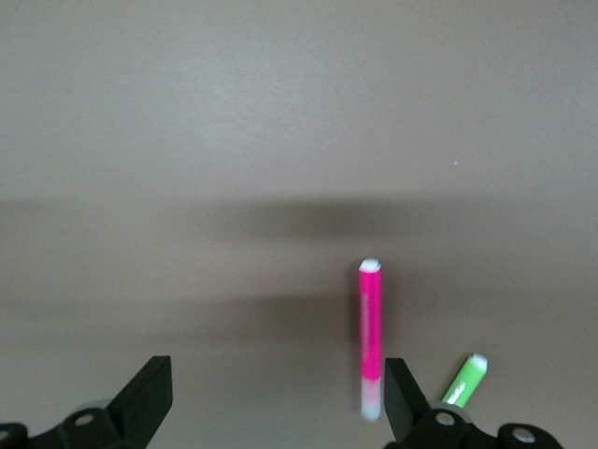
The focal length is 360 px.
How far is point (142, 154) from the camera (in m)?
0.26
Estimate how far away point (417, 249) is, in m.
0.28
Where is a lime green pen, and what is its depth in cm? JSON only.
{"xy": [464, 380], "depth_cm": 29.1}
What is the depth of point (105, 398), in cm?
29.5
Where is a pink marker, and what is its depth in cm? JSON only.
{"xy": [371, 323], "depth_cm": 28.0}
